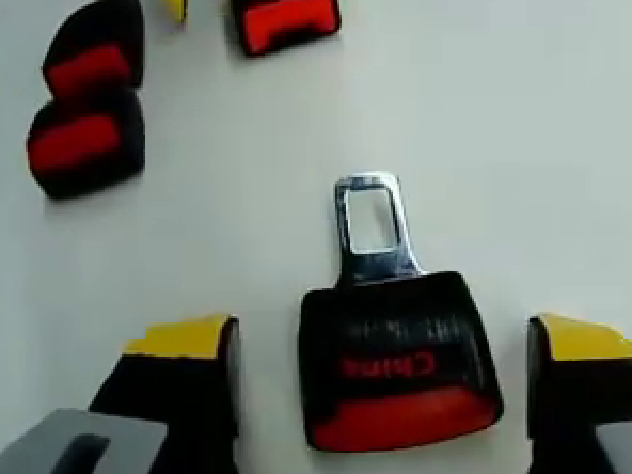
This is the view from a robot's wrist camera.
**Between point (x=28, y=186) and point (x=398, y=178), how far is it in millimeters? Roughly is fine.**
180

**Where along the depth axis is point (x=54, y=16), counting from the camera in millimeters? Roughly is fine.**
278

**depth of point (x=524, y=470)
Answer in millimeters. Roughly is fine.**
114

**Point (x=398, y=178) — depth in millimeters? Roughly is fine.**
168

